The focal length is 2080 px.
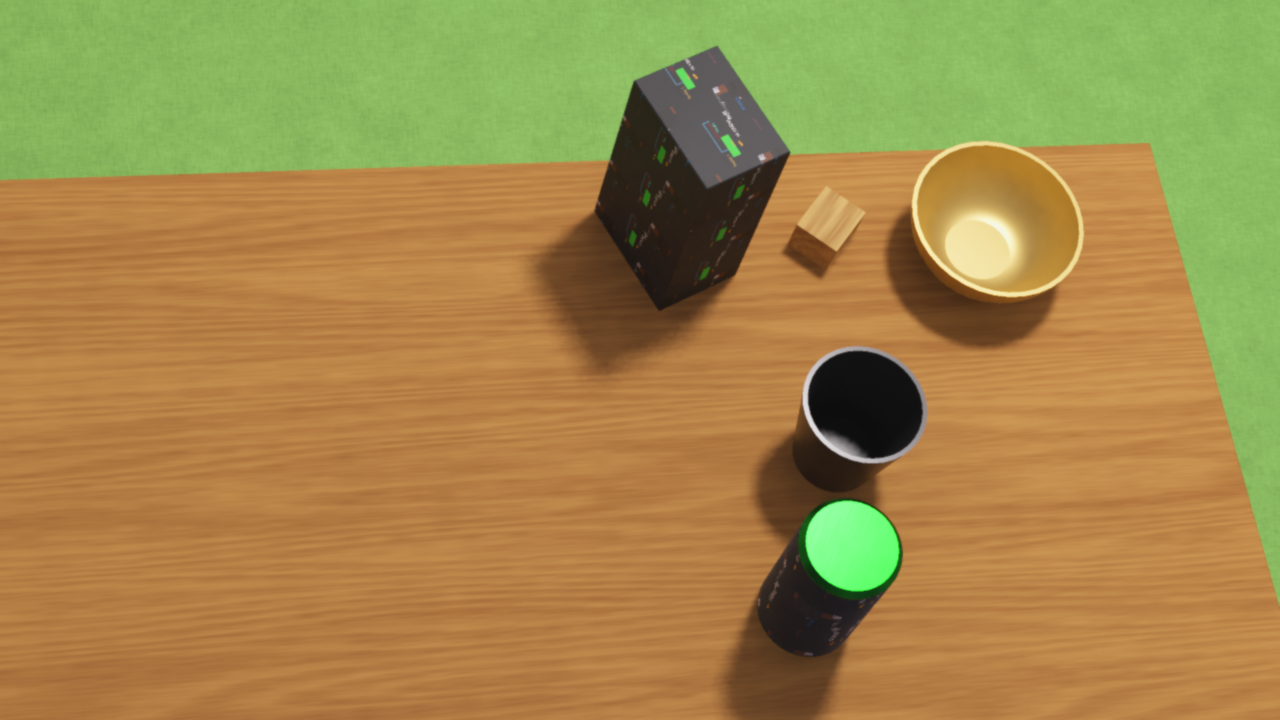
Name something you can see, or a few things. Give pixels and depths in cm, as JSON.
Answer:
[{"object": "cup", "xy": [856, 418], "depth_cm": 143.5}, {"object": "block", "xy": [826, 228], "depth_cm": 147.5}]

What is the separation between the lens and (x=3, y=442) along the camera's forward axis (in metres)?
1.332

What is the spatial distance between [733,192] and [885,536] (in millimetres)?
242

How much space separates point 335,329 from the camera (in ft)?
4.616

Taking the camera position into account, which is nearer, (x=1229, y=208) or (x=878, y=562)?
(x=878, y=562)

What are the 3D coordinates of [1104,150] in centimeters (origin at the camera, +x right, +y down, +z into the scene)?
(35.3, -15.9, 158.3)

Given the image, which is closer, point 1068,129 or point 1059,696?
point 1059,696

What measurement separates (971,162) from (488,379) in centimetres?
39.3

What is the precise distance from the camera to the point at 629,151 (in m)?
1.385

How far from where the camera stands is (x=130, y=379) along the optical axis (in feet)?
4.481

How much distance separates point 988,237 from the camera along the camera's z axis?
152.5 centimetres

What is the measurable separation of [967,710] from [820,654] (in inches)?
4.13

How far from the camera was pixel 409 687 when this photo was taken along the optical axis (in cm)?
130.8

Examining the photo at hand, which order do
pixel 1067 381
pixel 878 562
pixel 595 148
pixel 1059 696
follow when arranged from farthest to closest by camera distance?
pixel 595 148
pixel 1067 381
pixel 1059 696
pixel 878 562

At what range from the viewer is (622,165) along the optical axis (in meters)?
1.404

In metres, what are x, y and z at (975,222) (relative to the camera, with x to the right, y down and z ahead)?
(0.246, -0.101, 1.529)

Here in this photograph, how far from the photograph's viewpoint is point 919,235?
57.47 inches

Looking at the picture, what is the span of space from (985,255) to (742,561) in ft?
1.016
